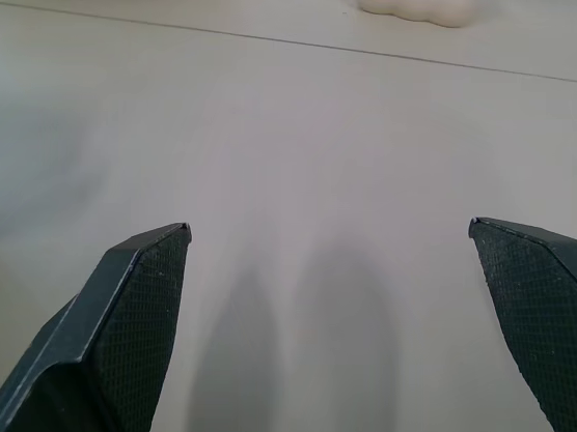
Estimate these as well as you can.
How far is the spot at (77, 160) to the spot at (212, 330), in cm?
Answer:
~9.9 centimeters
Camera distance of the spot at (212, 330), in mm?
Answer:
~121 millimeters
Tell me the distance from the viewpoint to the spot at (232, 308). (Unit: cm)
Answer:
~12.7 centimeters
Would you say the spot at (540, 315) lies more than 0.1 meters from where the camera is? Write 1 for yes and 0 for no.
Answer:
0
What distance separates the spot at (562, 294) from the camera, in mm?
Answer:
~68 millimeters
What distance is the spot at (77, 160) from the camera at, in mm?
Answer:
~169 millimeters
